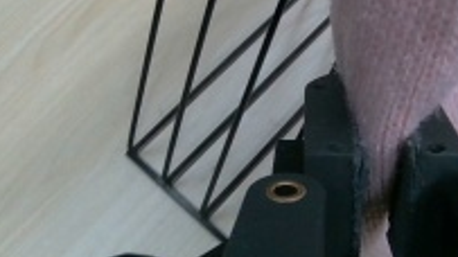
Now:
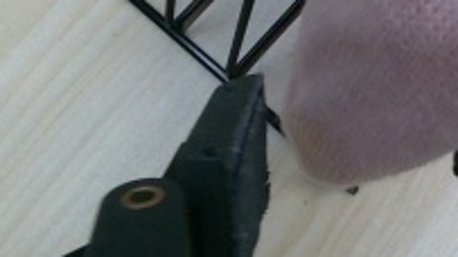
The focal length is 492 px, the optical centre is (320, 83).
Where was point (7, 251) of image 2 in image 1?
out of view
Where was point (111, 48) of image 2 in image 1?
[158, 231]
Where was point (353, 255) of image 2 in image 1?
out of view
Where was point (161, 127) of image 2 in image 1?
out of view
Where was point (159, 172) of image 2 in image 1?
out of view
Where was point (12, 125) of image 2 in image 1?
out of view
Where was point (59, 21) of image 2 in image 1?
[121, 211]
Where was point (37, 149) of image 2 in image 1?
out of view
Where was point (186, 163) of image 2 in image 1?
on the gripper
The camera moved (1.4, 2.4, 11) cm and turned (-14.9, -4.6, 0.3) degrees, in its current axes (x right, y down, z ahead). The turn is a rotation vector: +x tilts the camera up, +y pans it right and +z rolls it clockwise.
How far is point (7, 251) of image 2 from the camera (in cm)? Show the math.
Same point in image 1: out of view, so can't triangulate
Depth: about 18.7 cm
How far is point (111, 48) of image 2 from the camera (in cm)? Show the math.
Same point in image 1: (158, 231)
Lens distortion: small
Corrected for the turn = (158, 231) rotated by (14.9, 4.6, -0.3) degrees = (207, 98)
Shift in x = 207 - 111 = 96 px
Pixels from centre = 207 - 320 = -113 px
Depth = (focal length * move right - pixels from centre * move ahead) / shift = (492 * 1.4 - (-113) * 11) / 96 = (688.8 - (-1243)) / 96 = 1931.8 / 96 = 20.1 cm
